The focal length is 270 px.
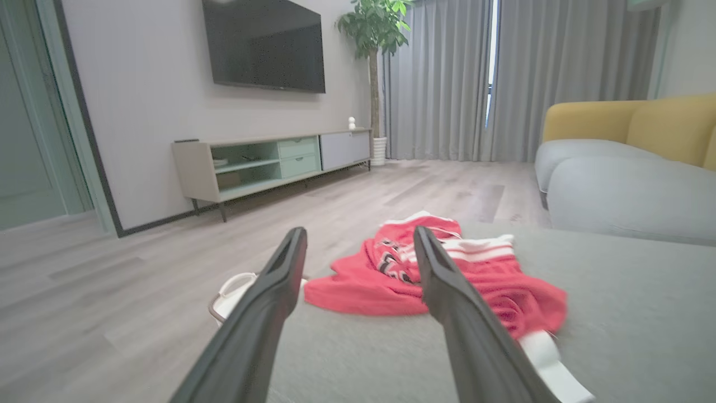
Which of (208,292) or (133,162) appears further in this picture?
(133,162)

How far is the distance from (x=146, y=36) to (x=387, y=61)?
10.245 ft

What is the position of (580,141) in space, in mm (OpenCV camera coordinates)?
(1685, -549, 2016)

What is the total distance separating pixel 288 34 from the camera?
91.11 inches

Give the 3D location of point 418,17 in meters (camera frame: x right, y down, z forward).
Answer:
(0.798, -2.616, 3.563)

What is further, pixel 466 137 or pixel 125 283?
pixel 466 137

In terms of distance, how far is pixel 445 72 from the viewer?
3578mm

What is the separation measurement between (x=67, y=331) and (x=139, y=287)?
0.885 feet

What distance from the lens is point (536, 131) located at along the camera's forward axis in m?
3.238

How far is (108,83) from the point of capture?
1431 millimetres

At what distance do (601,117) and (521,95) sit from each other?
3.821 feet

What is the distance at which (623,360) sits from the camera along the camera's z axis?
0.222 metres

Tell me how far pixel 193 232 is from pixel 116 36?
1159mm

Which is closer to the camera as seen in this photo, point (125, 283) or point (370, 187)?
point (125, 283)

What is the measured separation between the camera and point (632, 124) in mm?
2066

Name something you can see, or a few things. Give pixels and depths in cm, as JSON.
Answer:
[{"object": "TV stand", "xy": [268, 162], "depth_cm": 202.5}]

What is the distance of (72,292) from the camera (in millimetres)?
1079

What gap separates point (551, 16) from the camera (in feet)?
9.441
